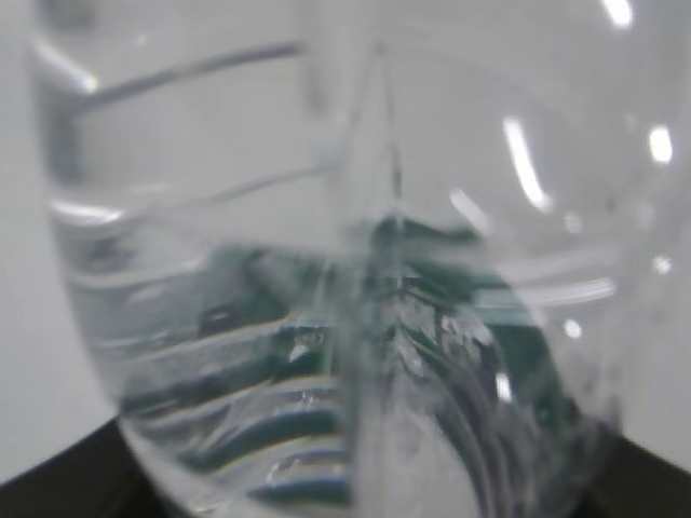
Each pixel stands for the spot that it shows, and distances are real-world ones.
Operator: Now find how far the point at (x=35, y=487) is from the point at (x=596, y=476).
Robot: 6.9 cm.
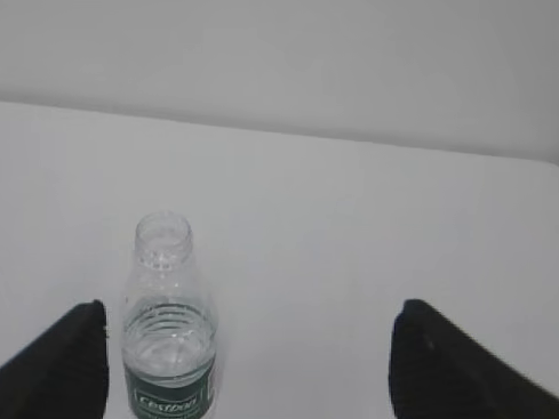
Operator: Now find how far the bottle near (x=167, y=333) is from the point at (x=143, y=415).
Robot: 7.4 cm.
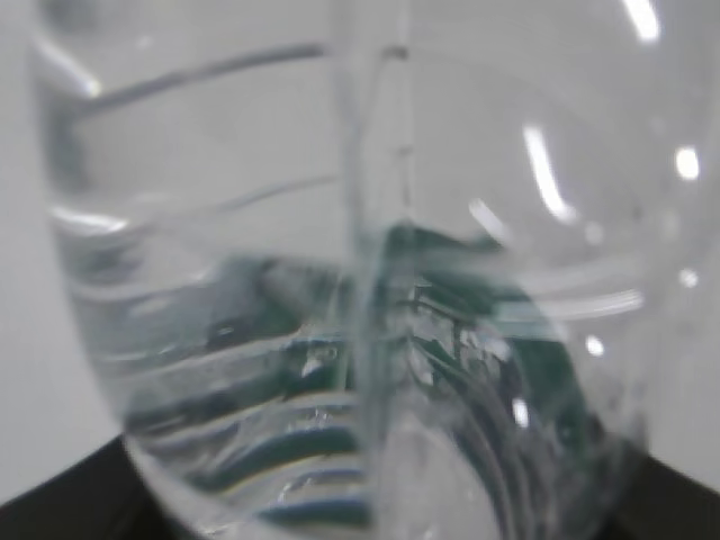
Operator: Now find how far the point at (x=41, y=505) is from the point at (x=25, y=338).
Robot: 29.1 cm.
